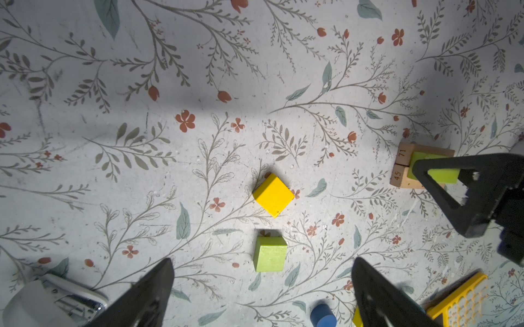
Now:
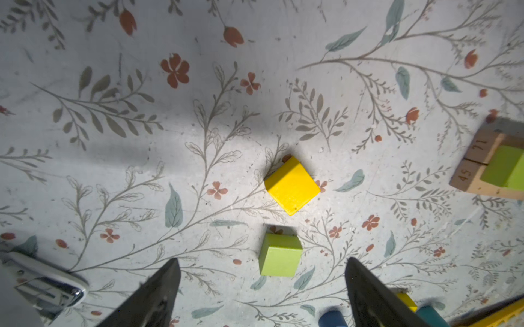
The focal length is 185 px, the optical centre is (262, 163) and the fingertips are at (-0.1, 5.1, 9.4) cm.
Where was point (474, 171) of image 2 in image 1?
[402, 171]
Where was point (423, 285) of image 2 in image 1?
[391, 271]
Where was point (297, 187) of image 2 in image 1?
[277, 196]
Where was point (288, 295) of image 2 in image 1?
[281, 293]
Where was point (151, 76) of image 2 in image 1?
[168, 126]
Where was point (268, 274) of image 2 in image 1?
[262, 272]
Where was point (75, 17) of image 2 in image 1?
[119, 93]
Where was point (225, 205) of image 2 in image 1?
[224, 215]
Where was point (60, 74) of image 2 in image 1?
[104, 129]
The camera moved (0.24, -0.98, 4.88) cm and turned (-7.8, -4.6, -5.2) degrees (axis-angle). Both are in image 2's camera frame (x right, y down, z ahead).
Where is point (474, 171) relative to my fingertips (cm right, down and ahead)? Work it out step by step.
In image 1: (402, 171)
Lens distortion: small
Corrected for the turn = (402, 171) rotated by (7.8, 4.6, 5.2) degrees = (426, 160)
Disparity in x = 426 − 474 = -48 px
Pixels from centre = 426 − 262 = 164 px
Depth = (focal length × move right − pixels from centre × move ahead) / disparity = (185 × 0.24 − 164 × 4.88) / (-48) = (44.4 − 800.32) / (-48) = -755.92 / (-48) = 15.7 cm
Right of the camera = (x − centre x) × depth / focal length = (474 − 262) × 15.7 / 185 = 18.0 cm
Down from the camera = (y − centre y) × depth / focal length = (171 − 163) × 15.7 / 185 = 0.7 cm
From the fingertips = (right, down, depth) − fingertips = (18.0, 0.7, 15.7) − (-0.1, 5.1, 9.4) = (18.1, -4.4, 6.3) cm
If I closed now, would that point be between the fingertips? no
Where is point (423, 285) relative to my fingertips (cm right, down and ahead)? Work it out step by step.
In image 1: (391, 271)
Lens distortion: small
Corrected for the turn = (391, 271) rotated by (7.8, 4.6, 5.2) degrees = (395, 256)
Disparity in y = 256 − 285 = -29 px
Pixels from centre = 256 − 163 = 93 px
Depth = (focal length × move down − pixels from centre × move ahead) / disparity = (185 × (-0.98) − 93 × 4.88) / (-29) = (-181.3 − 453.84) / (-29) = -635.14 / (-29) = 21.9 cm
Right of the camera ≈ 19.2 cm
Down from the camera ≈ 13.6 cm
From the fingertips = (right, down, depth) − fingertips = (19.2, 13.6, 21.9) − (-0.1, 5.1, 9.4) = (19.3, 8.5, 12.5) cm
If I closed now, would that point be between the fingertips? no
